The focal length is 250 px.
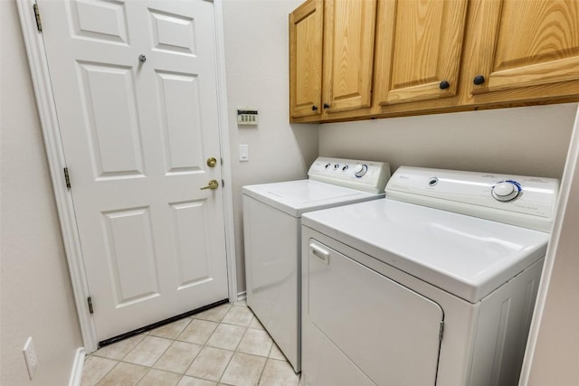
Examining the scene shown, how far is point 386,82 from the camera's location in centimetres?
124

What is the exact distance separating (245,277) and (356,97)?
1562 millimetres

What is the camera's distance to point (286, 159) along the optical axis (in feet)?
6.81

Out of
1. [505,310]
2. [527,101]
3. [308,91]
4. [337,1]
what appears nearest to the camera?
[505,310]

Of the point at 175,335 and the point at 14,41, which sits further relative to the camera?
the point at 175,335

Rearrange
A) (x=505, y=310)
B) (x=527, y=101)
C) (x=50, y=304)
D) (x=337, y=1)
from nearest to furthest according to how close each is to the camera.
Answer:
1. (x=505, y=310)
2. (x=527, y=101)
3. (x=50, y=304)
4. (x=337, y=1)

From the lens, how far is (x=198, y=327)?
1.78 m

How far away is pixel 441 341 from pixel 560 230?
374mm

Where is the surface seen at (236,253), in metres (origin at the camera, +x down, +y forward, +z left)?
(0.48, 2.00, 0.42)

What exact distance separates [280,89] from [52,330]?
1.93 metres

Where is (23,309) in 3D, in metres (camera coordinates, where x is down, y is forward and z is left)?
(0.44, 0.96, 1.00)

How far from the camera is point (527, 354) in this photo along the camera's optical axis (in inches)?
22.0

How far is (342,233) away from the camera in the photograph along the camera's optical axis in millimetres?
927

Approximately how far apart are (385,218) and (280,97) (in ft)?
4.30

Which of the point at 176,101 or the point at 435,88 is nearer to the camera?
the point at 435,88

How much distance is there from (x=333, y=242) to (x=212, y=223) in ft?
3.79

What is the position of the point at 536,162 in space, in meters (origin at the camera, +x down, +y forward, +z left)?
(-0.13, 1.06, -1.02)

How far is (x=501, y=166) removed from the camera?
1.16 metres

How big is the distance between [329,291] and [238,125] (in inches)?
51.9

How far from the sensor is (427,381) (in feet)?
2.27

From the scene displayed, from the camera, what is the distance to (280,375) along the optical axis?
4.62 feet

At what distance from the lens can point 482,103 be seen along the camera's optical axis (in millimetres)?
948
